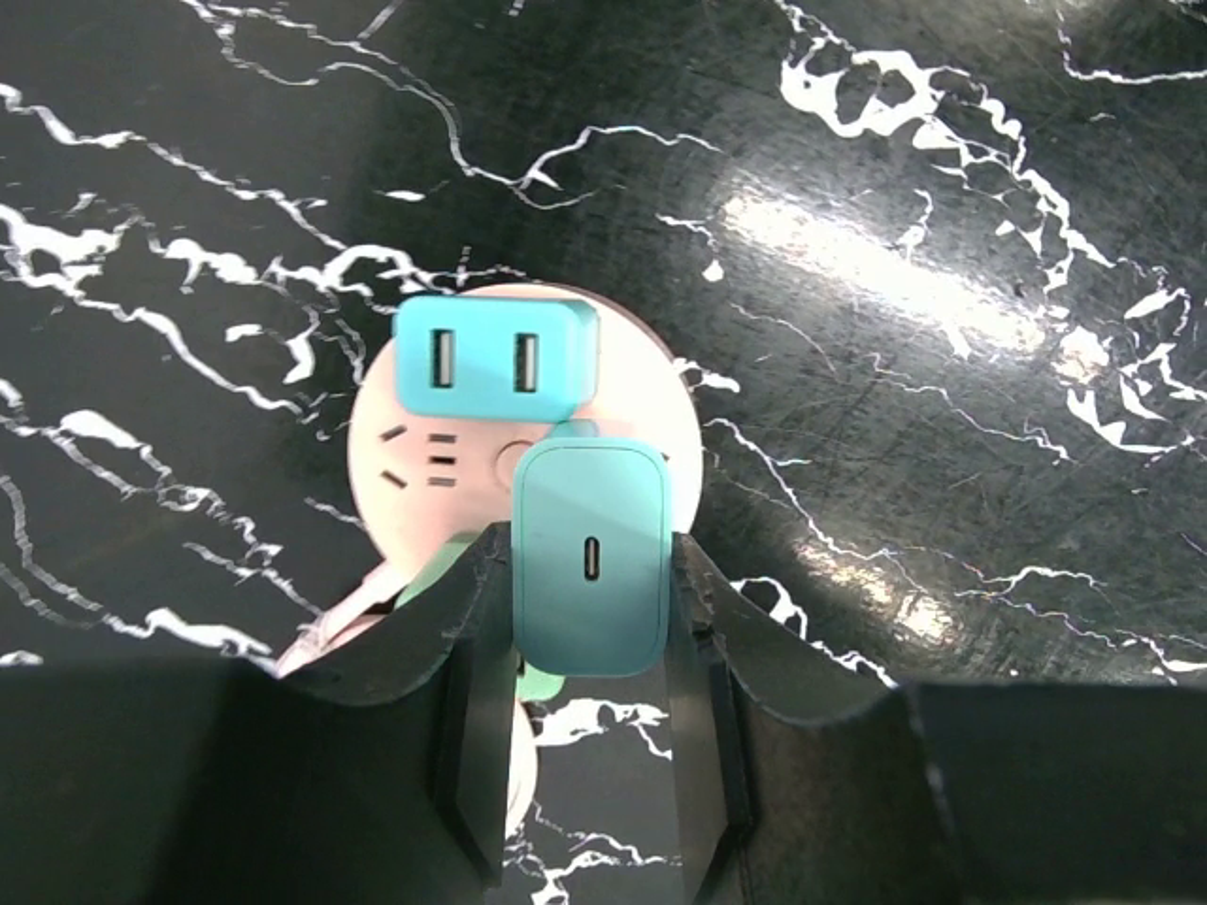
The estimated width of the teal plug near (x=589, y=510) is 2.7 centimetres.
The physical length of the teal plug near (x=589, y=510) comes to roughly 4.2 centimetres.
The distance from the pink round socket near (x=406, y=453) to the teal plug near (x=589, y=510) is 9.9 centimetres.
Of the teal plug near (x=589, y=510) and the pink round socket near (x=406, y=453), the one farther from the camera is the pink round socket.
